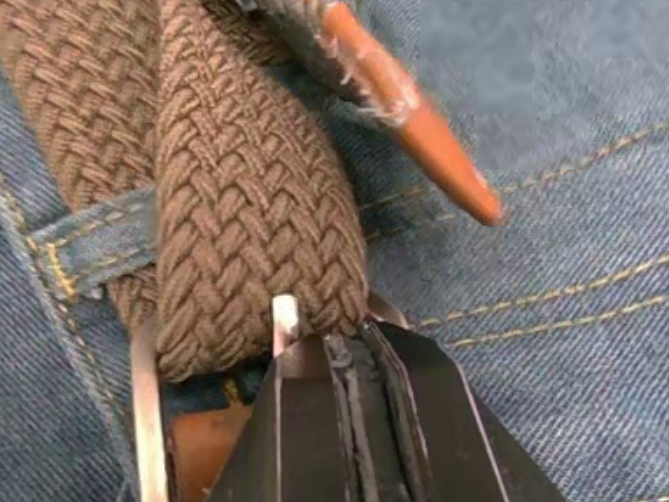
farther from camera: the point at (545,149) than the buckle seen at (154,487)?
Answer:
Yes
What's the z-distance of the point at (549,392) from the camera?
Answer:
9.9 cm
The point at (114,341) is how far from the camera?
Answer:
10.0 cm
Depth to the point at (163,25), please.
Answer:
11.0 cm
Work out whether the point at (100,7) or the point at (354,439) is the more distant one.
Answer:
The point at (100,7)
